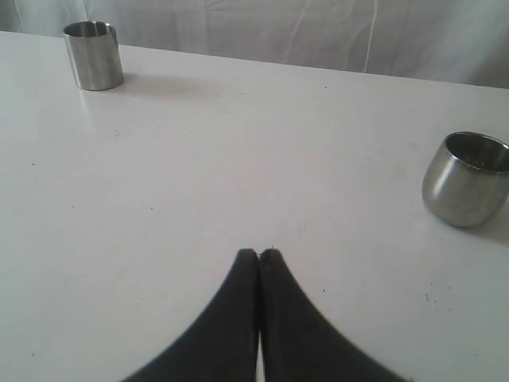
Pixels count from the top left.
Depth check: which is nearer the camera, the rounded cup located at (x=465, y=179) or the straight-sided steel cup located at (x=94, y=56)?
The rounded cup

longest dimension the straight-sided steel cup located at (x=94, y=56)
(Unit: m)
About 0.111 m

